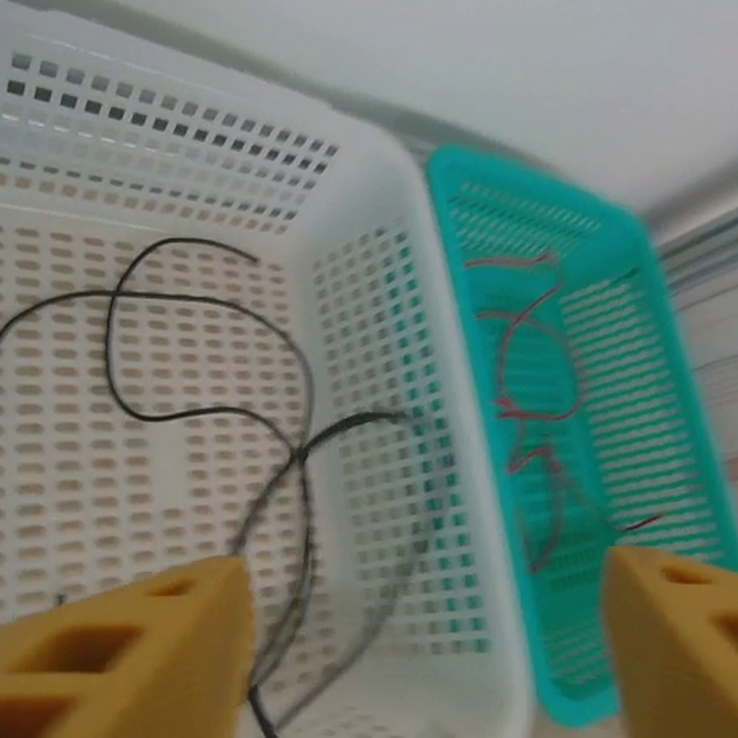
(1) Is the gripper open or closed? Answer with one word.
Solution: Open
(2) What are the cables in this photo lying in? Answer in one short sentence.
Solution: They are lying in plastic baskets with holes in them.
(3) Do you know how far the fingertips are from the white basket located at [376, 211]? Use inches. No need to be exact.
Solution: 12 in.
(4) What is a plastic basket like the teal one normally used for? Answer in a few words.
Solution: Storing and organizing items
